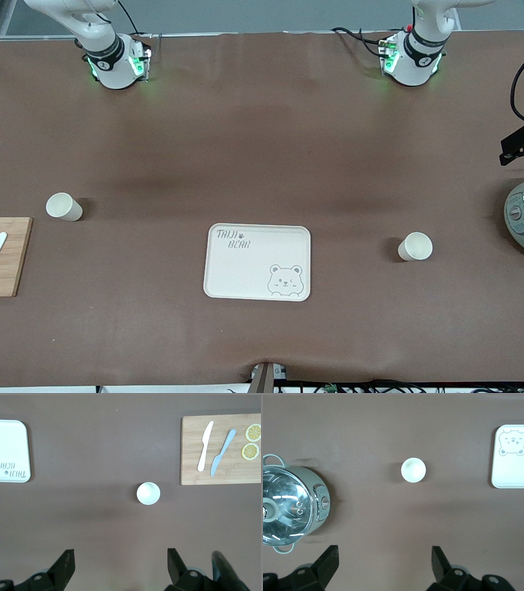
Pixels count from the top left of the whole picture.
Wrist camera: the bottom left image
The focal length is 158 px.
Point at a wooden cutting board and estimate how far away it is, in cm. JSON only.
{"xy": [232, 466], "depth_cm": 56.7}
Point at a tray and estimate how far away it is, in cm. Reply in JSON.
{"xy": [14, 451], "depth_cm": 57.7}
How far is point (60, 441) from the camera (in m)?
0.573
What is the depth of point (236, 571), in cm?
65.1
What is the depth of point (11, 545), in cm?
64.4
